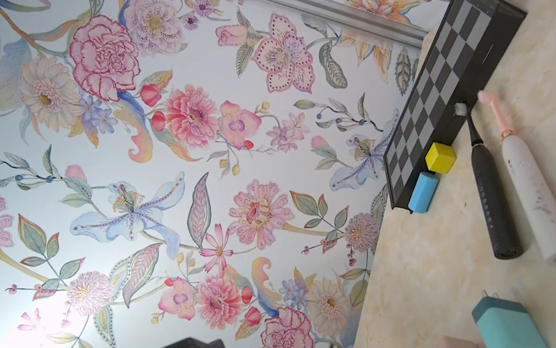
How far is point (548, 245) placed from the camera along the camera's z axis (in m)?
0.21

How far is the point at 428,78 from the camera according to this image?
488 mm

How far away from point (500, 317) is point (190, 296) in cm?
67.5

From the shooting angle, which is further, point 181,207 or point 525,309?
point 181,207

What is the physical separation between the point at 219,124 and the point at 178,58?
0.16 m

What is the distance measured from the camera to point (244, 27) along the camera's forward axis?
0.76 m

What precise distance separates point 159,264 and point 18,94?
447 mm

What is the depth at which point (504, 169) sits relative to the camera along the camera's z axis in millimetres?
309

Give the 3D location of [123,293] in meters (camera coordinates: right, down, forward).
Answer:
(-0.347, 0.259, 0.755)

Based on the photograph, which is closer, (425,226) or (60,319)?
(425,226)

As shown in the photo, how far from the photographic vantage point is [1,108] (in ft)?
2.52

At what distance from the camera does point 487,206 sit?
0.29 m

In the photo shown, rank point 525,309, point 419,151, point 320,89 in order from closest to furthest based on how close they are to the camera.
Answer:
point 525,309
point 419,151
point 320,89

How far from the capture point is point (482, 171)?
1.039 feet

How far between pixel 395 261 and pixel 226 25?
0.61 metres

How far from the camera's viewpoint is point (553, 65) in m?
0.27

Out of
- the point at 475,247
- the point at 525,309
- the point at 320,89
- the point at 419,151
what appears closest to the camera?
the point at 525,309

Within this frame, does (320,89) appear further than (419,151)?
Yes

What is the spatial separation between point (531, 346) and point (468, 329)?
0.358 ft

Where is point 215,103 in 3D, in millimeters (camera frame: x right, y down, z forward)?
(-138, -149, 762)

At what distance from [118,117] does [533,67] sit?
2.539ft

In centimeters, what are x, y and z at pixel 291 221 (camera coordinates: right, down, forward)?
(3.6, 10.9, 75.3)

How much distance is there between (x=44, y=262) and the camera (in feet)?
2.49
